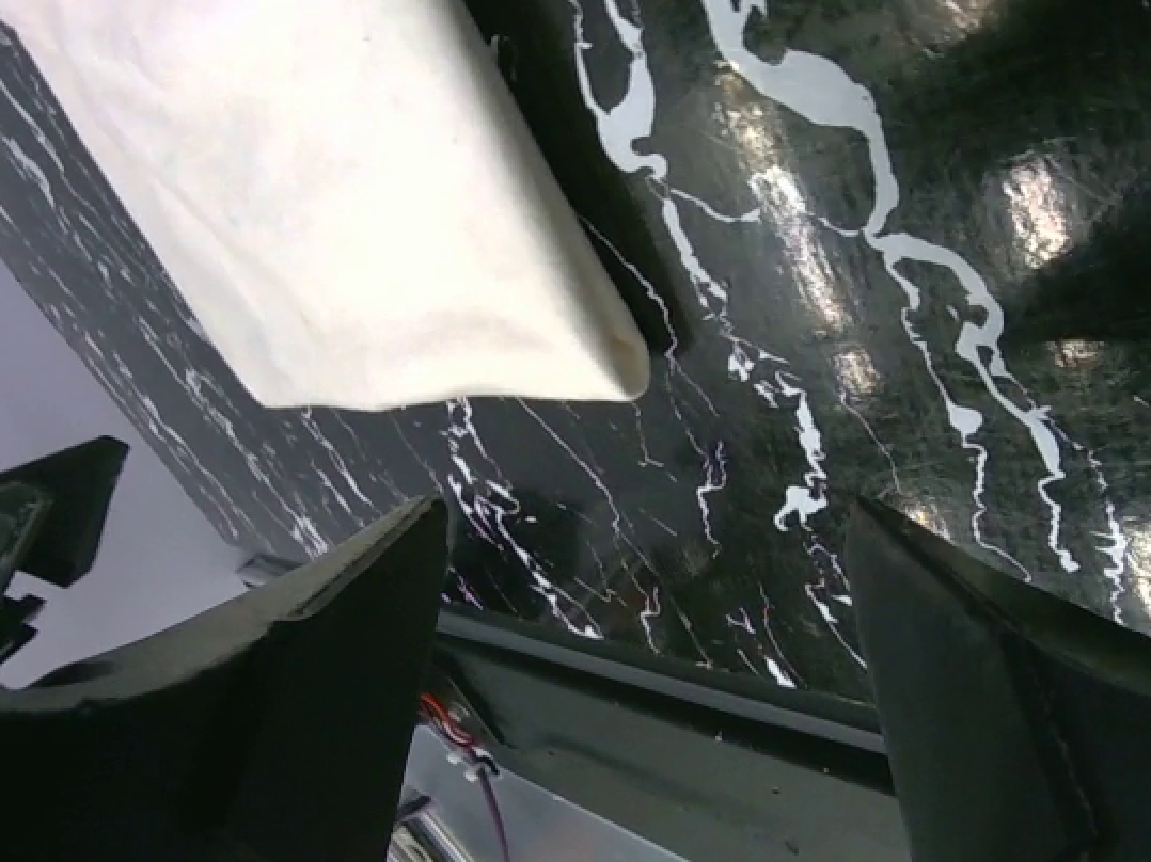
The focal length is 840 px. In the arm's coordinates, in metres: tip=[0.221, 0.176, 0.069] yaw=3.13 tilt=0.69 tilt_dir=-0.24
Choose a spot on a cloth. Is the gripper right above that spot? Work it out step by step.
Cloth: pixel (263, 58)
Where the gripper would land: (813, 357)
Offset right in the picture ≈ -0.157 m
Offset up in the picture ≈ 0.039 m
Picture right, in the arm's axes = (cos(yaw), sin(yaw)) = (cos(3.13), sin(3.13)) = (-1.000, 0.012)
Picture up, in the arm's axes = (-sin(yaw), cos(yaw)) = (-0.012, -1.000)
Move = offset right × picture right + offset up × picture up = -0.157 × (-1.000, 0.012) + 0.039 × (-0.012, -1.000) = (0.157, -0.041) m
Target = tip + move = (0.221, 0.176) + (0.157, -0.041) = (0.378, 0.135) m
Distance to move = √(0.157² + (-0.041)²) = 0.162 m
Lined up (within 0.02 m)? 0.162 ≥ 0.02, so no
